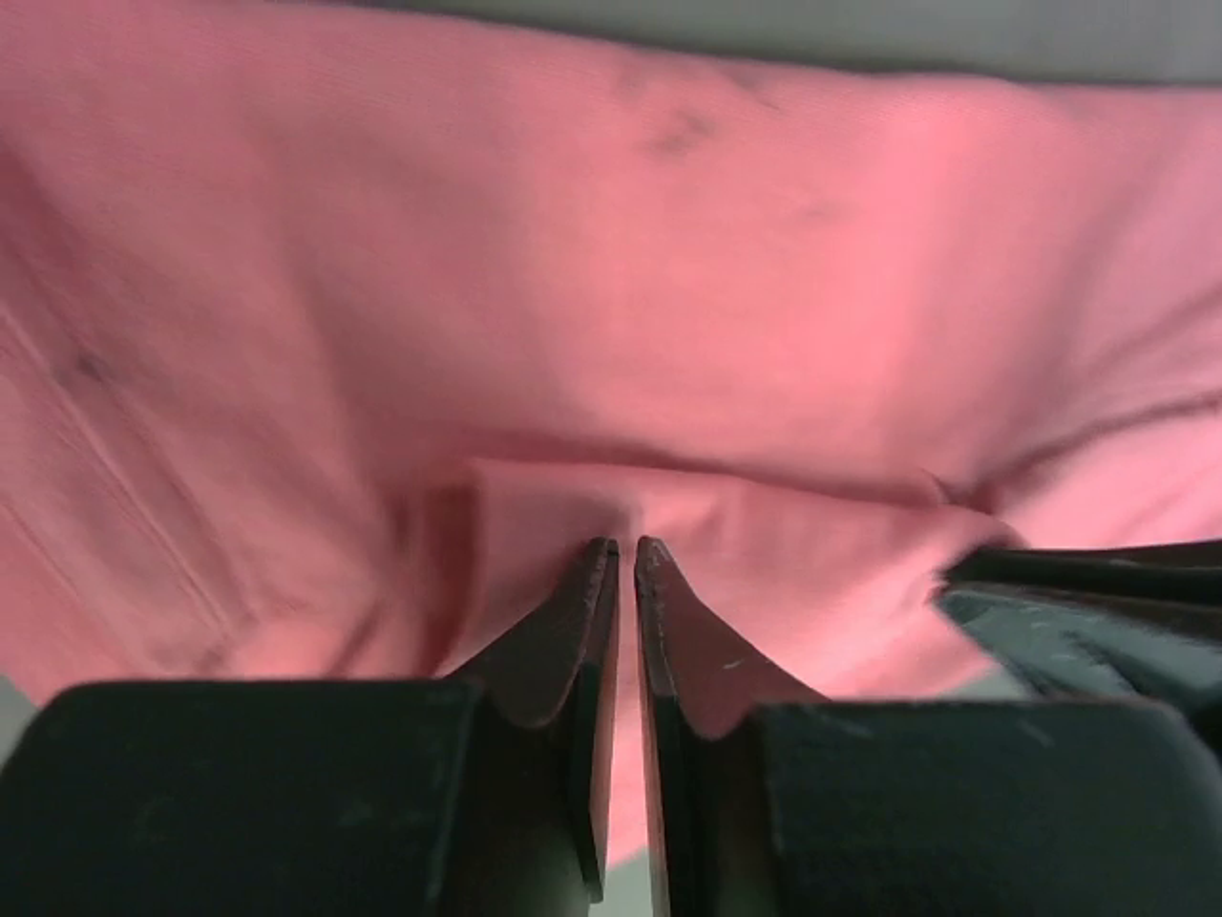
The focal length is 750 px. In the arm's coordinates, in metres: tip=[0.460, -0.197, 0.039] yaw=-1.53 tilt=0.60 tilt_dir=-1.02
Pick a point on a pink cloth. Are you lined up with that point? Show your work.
Pink cloth: pixel (392, 306)
Where the gripper would land if lowered vertically: (600, 527)
Error right in the picture ≈ -0.033 m
Error up in the picture ≈ 0.054 m
Picture right, in the arm's axes = (cos(yaw), sin(yaw)) = (cos(-1.53), sin(-1.53)) = (0.041, -0.999)
Picture up, in the arm's axes = (-sin(yaw), cos(yaw)) = (0.999, 0.041)
Move = error right × picture right + error up × picture up = -0.033 × (0.041, -0.999) + 0.054 × (0.999, 0.041) = (0.053, 0.035) m
New position = tip + move = (0.460, -0.197) + (0.053, 0.035) = (0.513, -0.162) m
Distance to move = √(0.053² + 0.035²) = 0.064 m
Lined up (within 0.02 m)? 0.064 ≥ 0.02, so no
